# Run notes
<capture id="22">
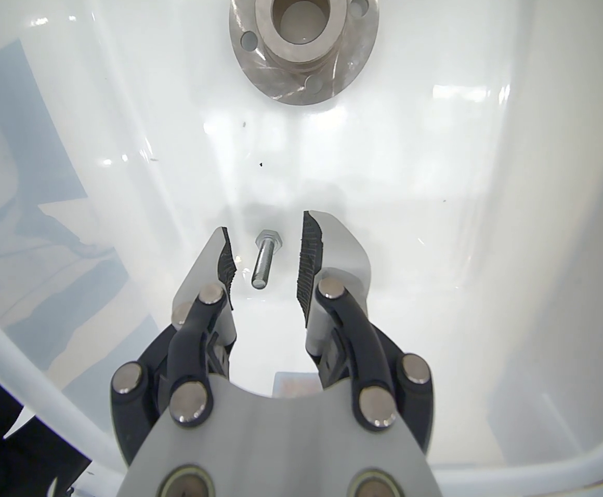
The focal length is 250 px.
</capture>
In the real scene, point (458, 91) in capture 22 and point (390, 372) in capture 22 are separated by 11.5 centimeters, point to point.
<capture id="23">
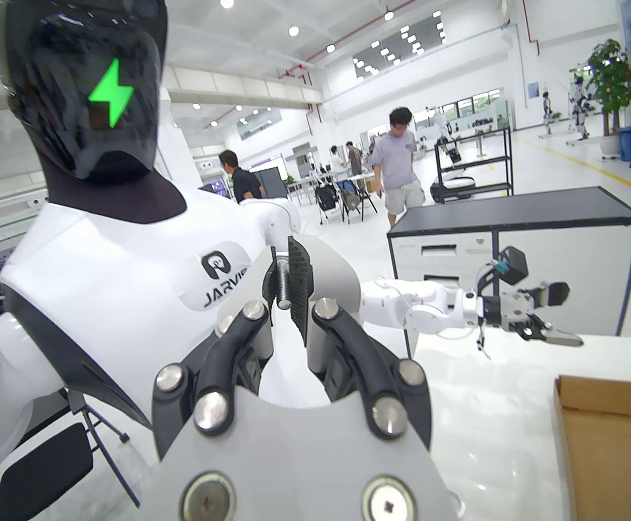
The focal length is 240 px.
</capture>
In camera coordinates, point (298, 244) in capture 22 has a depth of 14.9 centimeters.
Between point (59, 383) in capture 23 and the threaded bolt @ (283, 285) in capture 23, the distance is 28.4 centimeters.
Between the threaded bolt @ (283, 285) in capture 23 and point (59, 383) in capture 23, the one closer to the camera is the threaded bolt @ (283, 285) in capture 23.
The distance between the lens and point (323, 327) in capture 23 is 8.3 centimeters.
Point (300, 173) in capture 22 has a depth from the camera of 12.6 centimeters.
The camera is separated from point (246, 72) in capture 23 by 556.2 centimeters.
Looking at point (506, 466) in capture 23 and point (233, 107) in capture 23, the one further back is point (233, 107) in capture 23.
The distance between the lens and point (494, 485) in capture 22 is 8.8 centimeters.
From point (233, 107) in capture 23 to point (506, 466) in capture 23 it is 716.3 centimeters.
